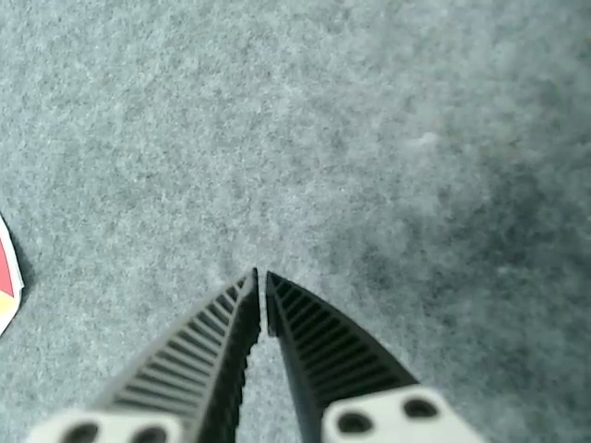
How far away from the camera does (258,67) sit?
0.502ft

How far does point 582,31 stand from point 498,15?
0.022m

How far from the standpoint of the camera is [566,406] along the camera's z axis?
0.372 ft

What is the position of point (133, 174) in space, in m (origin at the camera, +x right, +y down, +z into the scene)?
(-0.069, -0.020, 0.188)

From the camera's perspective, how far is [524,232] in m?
0.115

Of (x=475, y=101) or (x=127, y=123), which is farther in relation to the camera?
(x=127, y=123)

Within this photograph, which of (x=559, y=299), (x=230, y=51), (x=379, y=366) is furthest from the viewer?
(x=230, y=51)

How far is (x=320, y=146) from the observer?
0.461ft

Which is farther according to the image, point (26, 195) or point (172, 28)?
point (26, 195)

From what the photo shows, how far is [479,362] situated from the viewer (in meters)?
0.121

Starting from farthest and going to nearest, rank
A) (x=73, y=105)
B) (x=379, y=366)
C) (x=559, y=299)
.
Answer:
(x=73, y=105) > (x=559, y=299) > (x=379, y=366)

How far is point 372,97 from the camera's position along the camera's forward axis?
133 millimetres

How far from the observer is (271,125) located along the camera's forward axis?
5.91 inches

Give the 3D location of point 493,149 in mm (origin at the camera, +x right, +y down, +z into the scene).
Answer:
(60, -20, 122)

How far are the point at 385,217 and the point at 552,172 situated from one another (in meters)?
0.046

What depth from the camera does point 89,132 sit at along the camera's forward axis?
0.209 meters

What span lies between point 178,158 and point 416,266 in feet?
0.339

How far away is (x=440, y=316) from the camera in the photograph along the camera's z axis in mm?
125

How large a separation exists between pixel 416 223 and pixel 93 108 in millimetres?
167

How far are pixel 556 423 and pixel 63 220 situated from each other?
0.219m

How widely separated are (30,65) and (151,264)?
153mm

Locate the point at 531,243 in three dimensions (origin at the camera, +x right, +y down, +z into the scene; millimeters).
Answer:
(66, 7, 114)
